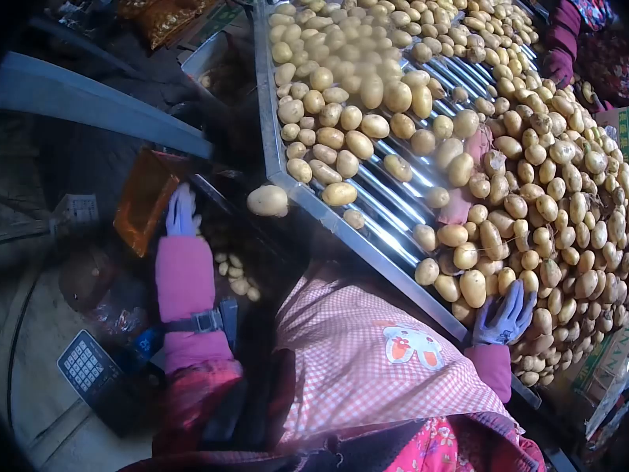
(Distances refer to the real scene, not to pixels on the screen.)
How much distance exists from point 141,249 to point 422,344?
0.869 metres

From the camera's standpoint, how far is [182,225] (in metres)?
0.325

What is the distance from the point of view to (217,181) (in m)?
0.731

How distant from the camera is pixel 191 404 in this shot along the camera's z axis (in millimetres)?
165

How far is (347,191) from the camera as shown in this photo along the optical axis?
390mm

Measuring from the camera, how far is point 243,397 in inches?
7.00

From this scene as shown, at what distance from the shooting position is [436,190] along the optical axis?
366 mm

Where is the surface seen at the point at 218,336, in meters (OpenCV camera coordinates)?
(-0.148, 0.152, 0.327)

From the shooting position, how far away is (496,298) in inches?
13.89

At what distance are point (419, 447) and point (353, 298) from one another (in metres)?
0.298

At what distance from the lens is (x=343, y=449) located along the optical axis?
9.6cm

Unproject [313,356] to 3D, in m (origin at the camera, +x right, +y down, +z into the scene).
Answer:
(-0.002, 0.112, 0.205)

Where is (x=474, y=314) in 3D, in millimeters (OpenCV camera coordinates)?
(298, 147, 362)

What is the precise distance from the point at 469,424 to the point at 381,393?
0.239 ft

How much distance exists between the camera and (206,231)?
771 millimetres

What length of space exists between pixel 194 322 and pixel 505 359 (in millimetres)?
515

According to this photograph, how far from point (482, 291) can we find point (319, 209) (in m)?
0.317
